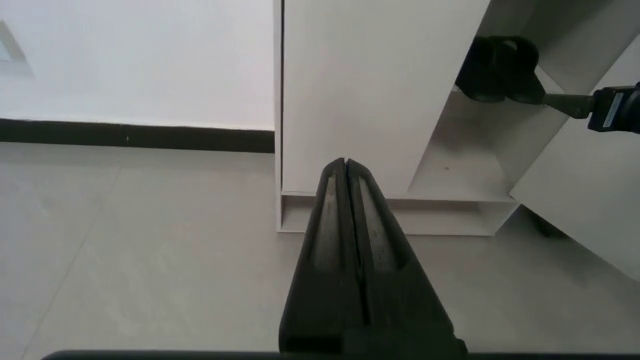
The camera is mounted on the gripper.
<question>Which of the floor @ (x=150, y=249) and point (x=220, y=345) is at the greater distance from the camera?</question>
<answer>Between the floor @ (x=150, y=249) and point (x=220, y=345), the greater distance from the camera belongs to the floor @ (x=150, y=249).</answer>
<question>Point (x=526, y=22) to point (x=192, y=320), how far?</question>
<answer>The Euclidean distance from point (x=526, y=22) to point (x=192, y=320) measures 79.5 centimetres.</answer>
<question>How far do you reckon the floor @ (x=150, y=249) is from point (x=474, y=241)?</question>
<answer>The distance separating the floor @ (x=150, y=249) and point (x=474, y=241) is roughly 66.3 centimetres.</answer>
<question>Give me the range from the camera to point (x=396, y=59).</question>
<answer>The camera sees point (x=396, y=59) at a depth of 39.9 centimetres.</answer>
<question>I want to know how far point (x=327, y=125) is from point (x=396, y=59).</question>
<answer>A straight line from point (x=327, y=125) to point (x=396, y=59) would be 12.7 centimetres long.</answer>
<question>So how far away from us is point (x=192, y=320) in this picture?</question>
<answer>Seen from the camera, point (x=192, y=320) lies at a depth of 53.9 centimetres.</answer>
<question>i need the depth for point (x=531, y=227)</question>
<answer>Looking through the camera, point (x=531, y=227) is about 73.6 centimetres away.</answer>
